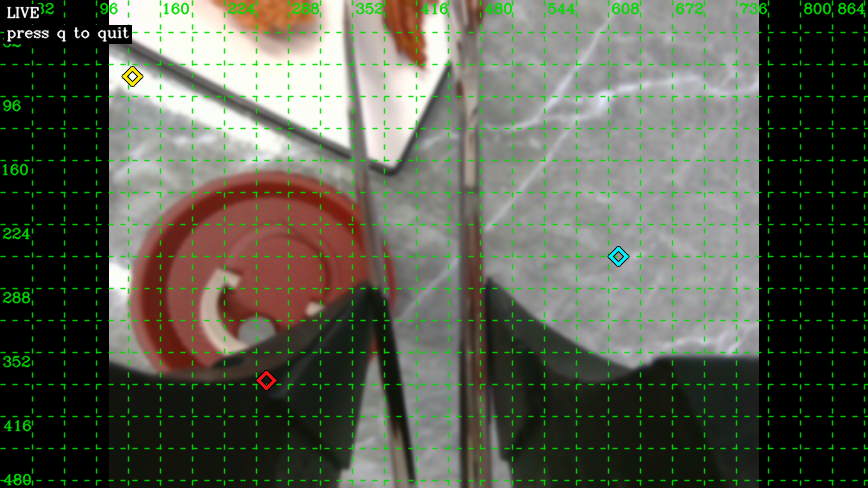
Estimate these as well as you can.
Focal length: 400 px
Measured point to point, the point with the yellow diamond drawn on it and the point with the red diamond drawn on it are 0.186 m apart.
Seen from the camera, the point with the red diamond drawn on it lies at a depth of 0.061 m.
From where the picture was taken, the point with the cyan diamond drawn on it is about 0.262 m away.
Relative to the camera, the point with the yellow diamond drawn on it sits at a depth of 0.176 m.
